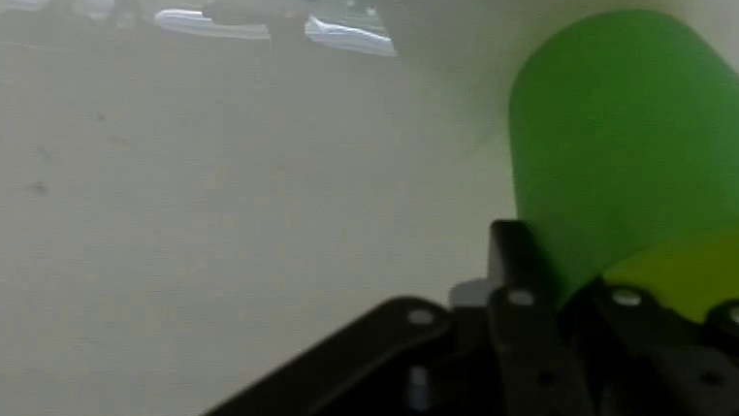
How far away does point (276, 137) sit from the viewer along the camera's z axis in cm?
20.7

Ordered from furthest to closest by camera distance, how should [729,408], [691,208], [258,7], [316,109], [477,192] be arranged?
[477,192], [316,109], [258,7], [691,208], [729,408]

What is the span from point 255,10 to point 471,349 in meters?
0.107

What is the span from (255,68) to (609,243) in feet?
0.353

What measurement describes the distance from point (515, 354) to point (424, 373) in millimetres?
20

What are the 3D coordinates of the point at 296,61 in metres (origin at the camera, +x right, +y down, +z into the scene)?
(-0.020, -0.040, 0.193)

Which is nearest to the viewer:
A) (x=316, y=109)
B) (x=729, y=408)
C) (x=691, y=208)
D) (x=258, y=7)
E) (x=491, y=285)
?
(x=729, y=408)

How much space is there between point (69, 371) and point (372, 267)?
4.46 inches

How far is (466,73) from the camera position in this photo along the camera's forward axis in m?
0.202

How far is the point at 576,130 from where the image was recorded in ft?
0.515

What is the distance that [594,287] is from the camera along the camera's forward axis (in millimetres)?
131

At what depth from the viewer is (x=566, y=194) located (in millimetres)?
147

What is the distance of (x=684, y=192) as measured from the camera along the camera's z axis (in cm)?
12.8

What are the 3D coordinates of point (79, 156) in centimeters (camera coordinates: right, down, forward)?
(-8.1, -1.5, 20.3)

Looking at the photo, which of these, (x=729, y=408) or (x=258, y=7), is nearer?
(x=729, y=408)

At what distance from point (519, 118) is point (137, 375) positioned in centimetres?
16.6

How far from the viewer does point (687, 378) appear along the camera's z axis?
0.314ft

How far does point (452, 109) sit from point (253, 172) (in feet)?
0.204

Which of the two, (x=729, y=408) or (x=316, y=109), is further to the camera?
(x=316, y=109)

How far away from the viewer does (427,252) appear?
0.243 m

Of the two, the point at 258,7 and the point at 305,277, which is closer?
the point at 258,7

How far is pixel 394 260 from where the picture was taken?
24.3 cm

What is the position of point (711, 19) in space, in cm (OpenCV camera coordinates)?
(9.9, -5.5, 20.1)
